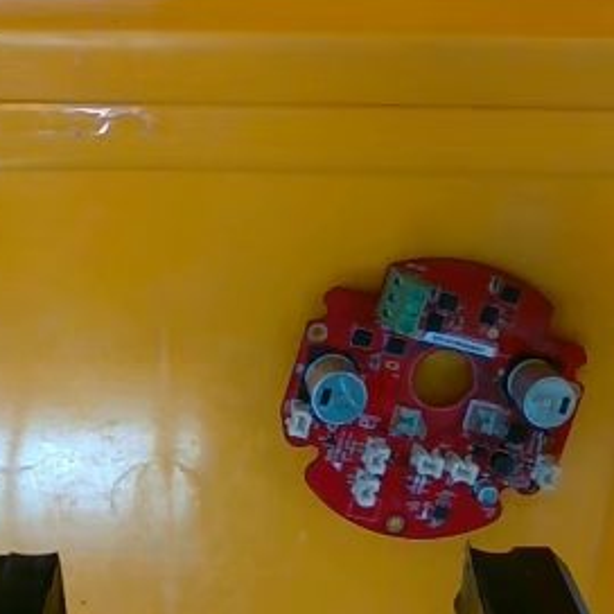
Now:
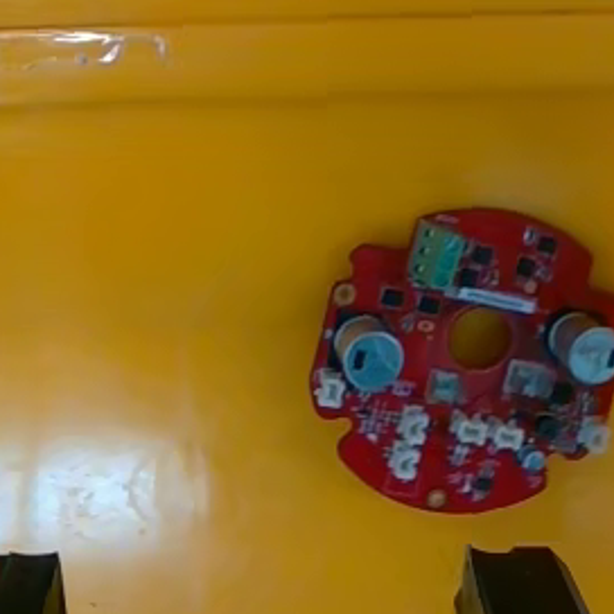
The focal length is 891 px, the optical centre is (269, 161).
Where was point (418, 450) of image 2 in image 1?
[379, 479]
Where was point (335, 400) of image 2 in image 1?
[303, 431]
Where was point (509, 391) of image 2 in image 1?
[467, 429]
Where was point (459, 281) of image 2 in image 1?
[425, 325]
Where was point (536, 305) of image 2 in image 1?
[497, 350]
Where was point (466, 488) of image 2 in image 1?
[423, 515]
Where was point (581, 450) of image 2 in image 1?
[533, 486]
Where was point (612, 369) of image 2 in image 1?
[565, 415]
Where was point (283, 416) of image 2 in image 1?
[256, 439]
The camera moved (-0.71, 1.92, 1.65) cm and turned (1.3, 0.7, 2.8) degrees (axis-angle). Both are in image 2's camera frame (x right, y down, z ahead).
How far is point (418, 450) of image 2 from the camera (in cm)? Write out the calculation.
In image 1: (379, 479)
Lens distortion: small
With the camera's turn undone = (379, 479) rotated by (-1.3, -0.7, -2.8) degrees = (385, 496)
Disparity in y = 496 − 450 = 46 px
Pixels from centre = 496 − 161 = 335 px
Depth = (focal length × move down − pixels from centre × move ahead) ÷ disparity = (891 × 1.92 − 335 × 1.65) ÷ 46 = (1710.72 − 552.75) ÷ 46 = 1157.97 ÷ 46 = 25.2 cm
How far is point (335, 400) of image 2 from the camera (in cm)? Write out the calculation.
In image 1: (303, 431)
Lens distortion: small
With the camera's turn undone = (303, 431) rotated by (-1.3, -0.7, -2.8) degrees = (306, 451)
Disparity in y = 451 − 400 = 51 px
Pixels from centre = 451 − 161 = 290 px
Depth = (focal length × move down − pixels from centre × move ahead) ÷ disparity = (891 × 1.92 − 290 × 1.65) ÷ 51 = (1710.72 − 478.5) ÷ 51 = 1232.22 ÷ 51 = 24.2 cm
